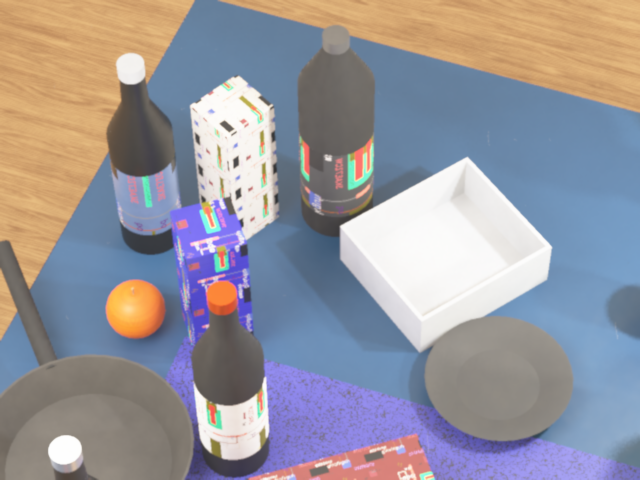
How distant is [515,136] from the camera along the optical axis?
2.401 metres

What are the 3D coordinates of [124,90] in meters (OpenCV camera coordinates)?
(-0.216, -0.165, 2.095)

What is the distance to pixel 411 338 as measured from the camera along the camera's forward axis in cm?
220.7

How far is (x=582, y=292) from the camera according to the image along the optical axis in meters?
2.254

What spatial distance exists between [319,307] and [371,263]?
0.090m

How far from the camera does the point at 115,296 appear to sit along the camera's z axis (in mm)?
2188

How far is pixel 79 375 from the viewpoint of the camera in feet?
7.090

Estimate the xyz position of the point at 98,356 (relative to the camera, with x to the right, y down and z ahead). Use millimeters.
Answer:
(-251, 132, 2153)

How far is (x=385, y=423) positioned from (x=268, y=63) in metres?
0.569

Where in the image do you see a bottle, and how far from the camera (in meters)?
[142, 163], 2.156 meters

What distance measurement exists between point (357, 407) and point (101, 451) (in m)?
0.293

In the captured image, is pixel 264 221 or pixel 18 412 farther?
pixel 264 221

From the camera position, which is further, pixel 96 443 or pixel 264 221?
pixel 264 221

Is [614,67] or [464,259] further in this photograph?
[614,67]

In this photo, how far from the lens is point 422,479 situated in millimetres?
2029

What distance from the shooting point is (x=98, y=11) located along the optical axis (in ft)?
11.092

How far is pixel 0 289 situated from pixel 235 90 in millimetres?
968

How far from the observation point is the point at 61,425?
2.147m
